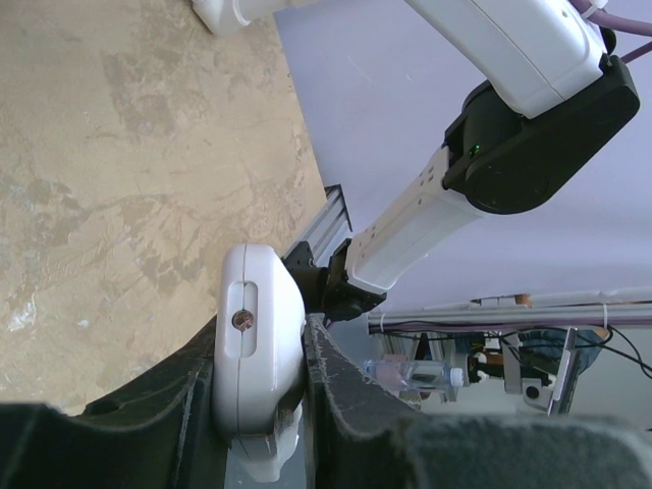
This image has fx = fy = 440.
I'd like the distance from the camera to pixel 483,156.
I'd say 32.6 centimetres.
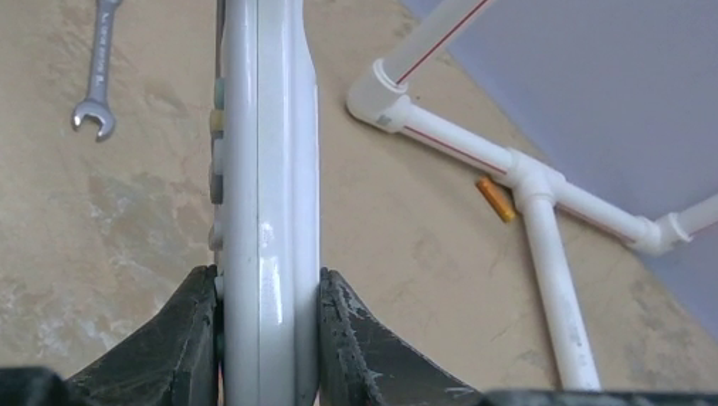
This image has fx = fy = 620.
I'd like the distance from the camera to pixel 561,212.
I'd say 63.1 centimetres.
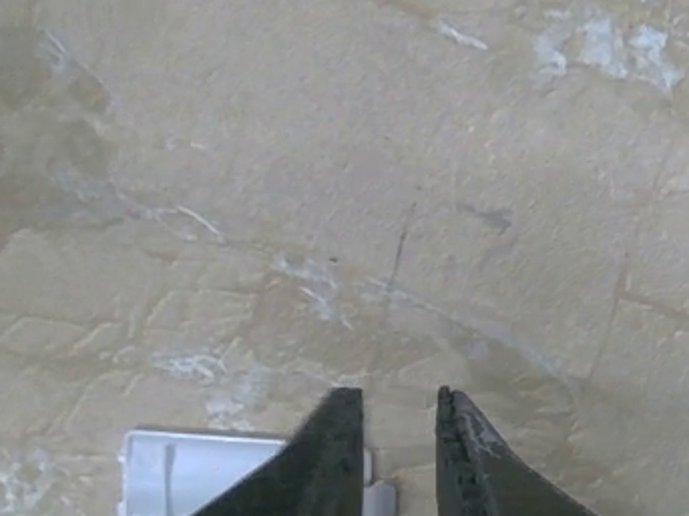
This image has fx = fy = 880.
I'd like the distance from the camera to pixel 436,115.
I'd say 18.1 centimetres.
